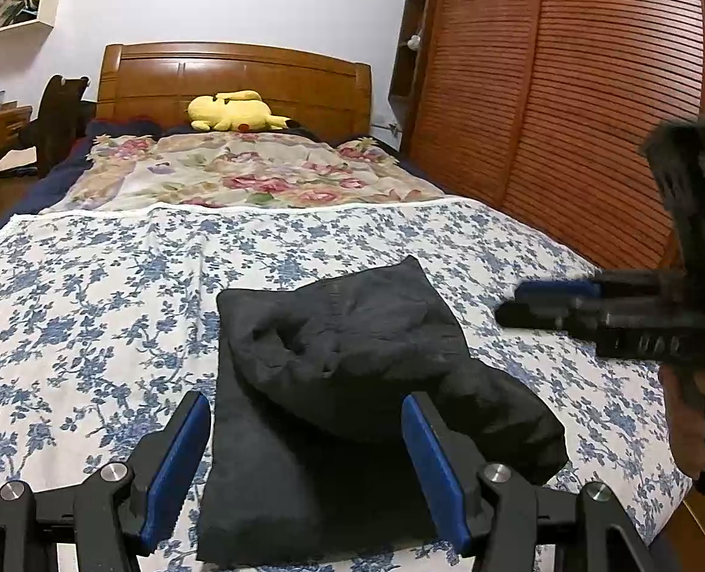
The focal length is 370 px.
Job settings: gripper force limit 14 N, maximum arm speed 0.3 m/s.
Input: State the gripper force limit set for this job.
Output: The gripper force limit is 14 N.
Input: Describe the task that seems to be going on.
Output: A dark piece of clothing seems to be getting folded or spread out on a bed using grippers.
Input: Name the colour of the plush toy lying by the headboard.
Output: The plush toy is yellow.
Input: Determine whether the pink-flowered cover at (242, 173) is positioned at a distance of less than 200 centimeters from the camera. Reply YES or NO.
Output: YES
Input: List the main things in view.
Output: Bed, dark cloth item, floral covers, plush toy, headboard, slatted doors, grippers
